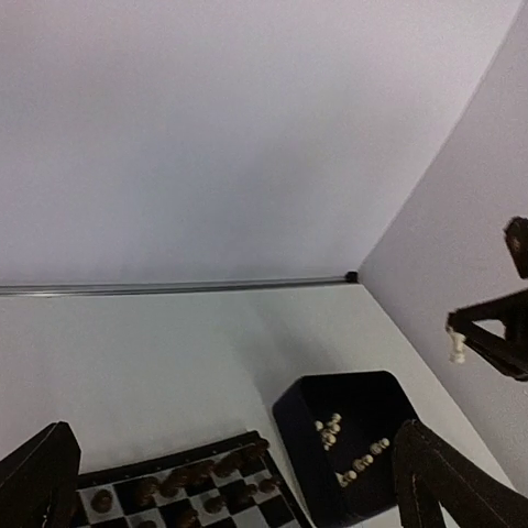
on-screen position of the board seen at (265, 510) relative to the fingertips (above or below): below
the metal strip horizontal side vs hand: left
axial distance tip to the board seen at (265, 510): 11 cm
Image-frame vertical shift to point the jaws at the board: down
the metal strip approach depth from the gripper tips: 37 cm
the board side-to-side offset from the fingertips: right: 3 cm
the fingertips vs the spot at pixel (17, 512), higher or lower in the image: higher
